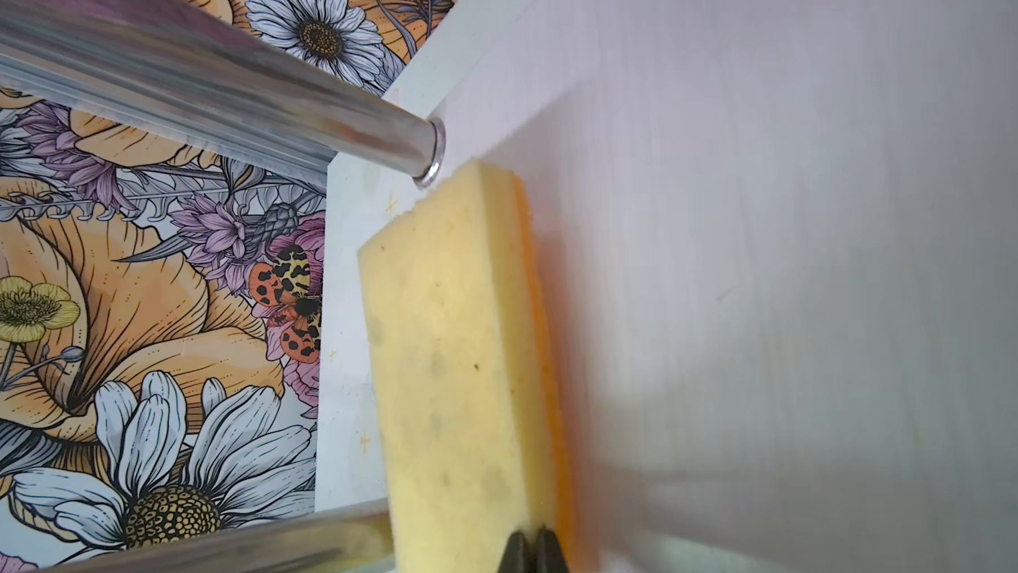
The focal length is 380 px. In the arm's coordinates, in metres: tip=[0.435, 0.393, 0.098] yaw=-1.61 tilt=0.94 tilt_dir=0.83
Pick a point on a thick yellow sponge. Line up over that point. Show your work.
Thick yellow sponge: pixel (475, 459)
Going straight down, the gripper lands at: (570, 530)
Gap right in the image ≈ -0.015 m
Gap up in the image ≈ 0.018 m
Image right, in the arm's axes = (cos(yaw), sin(yaw)) = (cos(-1.61), sin(-1.61)) = (-0.039, -0.999)
Image up, in the arm's axes = (-sin(yaw), cos(yaw)) = (0.999, -0.039)
Move = gap right × image right + gap up × image up = -0.015 × (-0.039, -0.999) + 0.018 × (0.999, -0.039) = (0.019, 0.014) m
Goal = tip + move = (0.435, 0.393) + (0.019, 0.014) = (0.454, 0.407) m
Length of the move = √(0.019² + 0.014²) = 0.024 m
Already lined up (within 0.02 m)? 0.024 ≥ 0.02, so no
